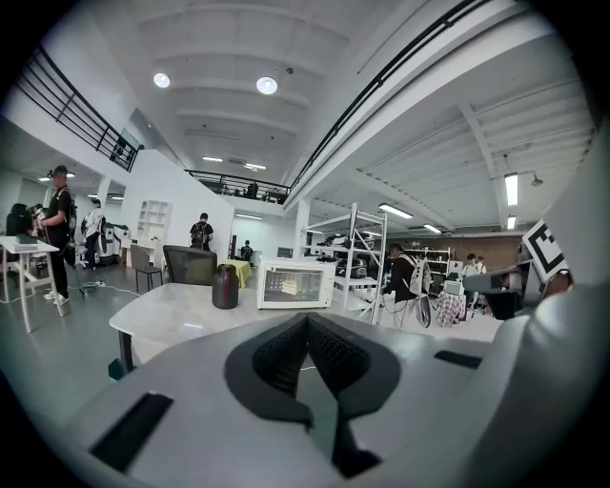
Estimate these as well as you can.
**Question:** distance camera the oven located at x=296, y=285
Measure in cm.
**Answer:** 77.8cm

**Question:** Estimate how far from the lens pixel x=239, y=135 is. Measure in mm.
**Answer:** 4939mm

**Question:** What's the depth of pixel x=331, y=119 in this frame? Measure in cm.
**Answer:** 326.0cm

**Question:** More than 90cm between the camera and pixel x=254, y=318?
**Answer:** No

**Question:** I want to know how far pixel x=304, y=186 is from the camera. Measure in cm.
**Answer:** 343.6cm

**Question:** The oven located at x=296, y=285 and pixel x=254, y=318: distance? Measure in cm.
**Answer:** 28.6cm

